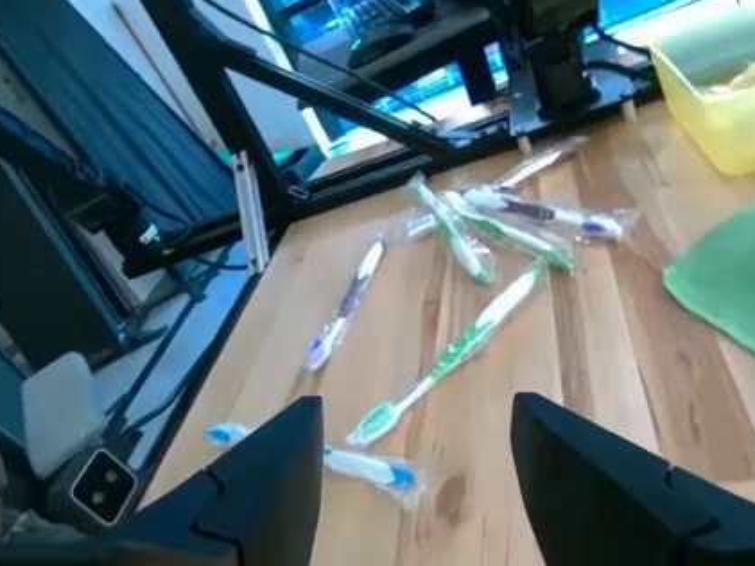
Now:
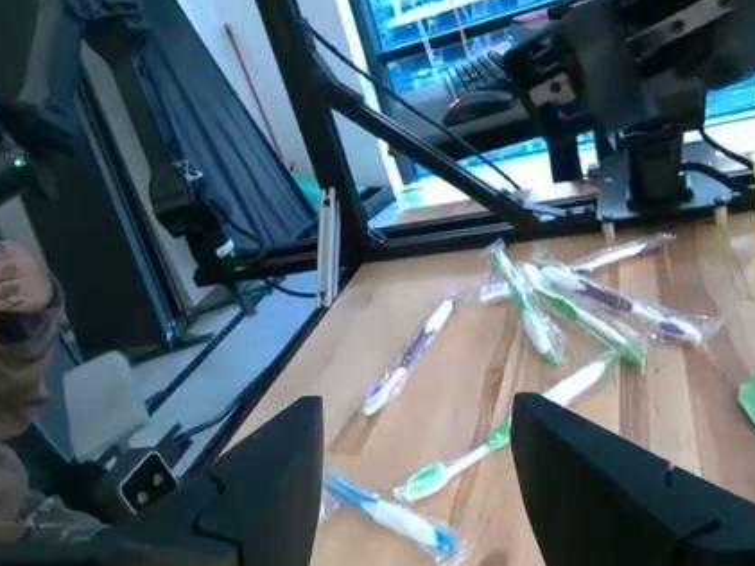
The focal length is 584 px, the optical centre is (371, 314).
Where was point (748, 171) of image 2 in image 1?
[648, 61]
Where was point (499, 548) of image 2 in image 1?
[456, 472]
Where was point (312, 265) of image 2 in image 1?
[240, 234]
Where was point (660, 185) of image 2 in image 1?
[566, 89]
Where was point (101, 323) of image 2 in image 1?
[44, 337]
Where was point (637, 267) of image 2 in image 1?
[556, 175]
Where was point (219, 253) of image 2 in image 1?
[143, 240]
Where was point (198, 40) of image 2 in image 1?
[86, 24]
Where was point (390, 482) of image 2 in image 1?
[341, 431]
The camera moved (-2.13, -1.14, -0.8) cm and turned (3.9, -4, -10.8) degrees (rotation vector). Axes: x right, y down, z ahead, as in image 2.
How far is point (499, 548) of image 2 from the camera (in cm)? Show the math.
Match in image 1: (456, 472)
Lens distortion: small
Corrected for the turn = (456, 472) rotated by (-3.9, 4, 10.8) degrees = (464, 535)
Parallax in x = 464 - 499 = -35 px
Pixels from centre = 464 - 371 = 93 px
Depth = (focal length * move right - pixels from centre * move ahead) / parallax = (584 * (-2.13) - 93 * (-0.8)) / (-35) = (-1243.92 - (-74.4)) / (-35) = -1169.52 / (-35) = 33.4 cm
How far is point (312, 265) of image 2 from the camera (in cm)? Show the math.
Match in image 1: (240, 234)
Lens distortion: small
Corrected for the turn = (240, 234) rotated by (-3.9, 4, 10.8) degrees = (296, 256)
Parallax in x = 296 - 312 = -16 px
Pixels from centre = 296 - 371 = -75 px
Depth = (focal length * move right - pixels from centre * move ahead) / parallax = (584 * (-2.13) - (-75) * (-0.8)) / (-16) = (-1243.92 - 60) / (-16) = -1303.92 / (-16) = 81.5 cm
